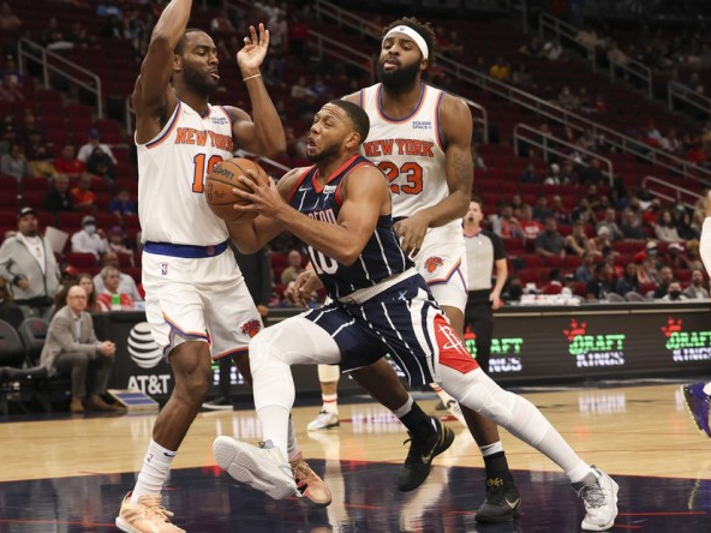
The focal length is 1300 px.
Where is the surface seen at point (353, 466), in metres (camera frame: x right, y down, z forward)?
(-0.01, 1.15, 7.46)

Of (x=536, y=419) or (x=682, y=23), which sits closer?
(x=536, y=419)

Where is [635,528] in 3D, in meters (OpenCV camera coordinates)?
(1.06, 0.99, 4.88)

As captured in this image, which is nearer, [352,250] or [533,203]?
[352,250]

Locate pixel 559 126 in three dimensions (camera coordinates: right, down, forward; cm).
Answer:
(425, -292, 2706)

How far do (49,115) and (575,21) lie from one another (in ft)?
58.5

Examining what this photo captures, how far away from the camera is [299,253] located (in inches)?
651

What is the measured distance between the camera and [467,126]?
6.21 m

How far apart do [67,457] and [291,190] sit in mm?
3756

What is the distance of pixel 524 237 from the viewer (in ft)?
67.2

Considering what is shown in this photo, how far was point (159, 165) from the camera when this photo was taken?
18.1 ft

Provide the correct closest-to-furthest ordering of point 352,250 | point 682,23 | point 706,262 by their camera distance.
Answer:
point 352,250, point 706,262, point 682,23

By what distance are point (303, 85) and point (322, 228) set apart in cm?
1805

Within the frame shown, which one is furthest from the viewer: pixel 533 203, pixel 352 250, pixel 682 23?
pixel 682 23

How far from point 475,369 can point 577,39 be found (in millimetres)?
27914

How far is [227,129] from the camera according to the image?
5.80 metres

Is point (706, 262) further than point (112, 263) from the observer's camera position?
No

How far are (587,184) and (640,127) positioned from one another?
4.93 m

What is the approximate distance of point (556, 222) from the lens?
845 inches

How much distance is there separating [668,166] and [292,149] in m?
9.64

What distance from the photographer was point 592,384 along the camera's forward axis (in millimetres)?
16211

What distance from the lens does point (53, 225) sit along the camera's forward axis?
1622 centimetres

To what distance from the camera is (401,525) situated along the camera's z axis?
203 inches
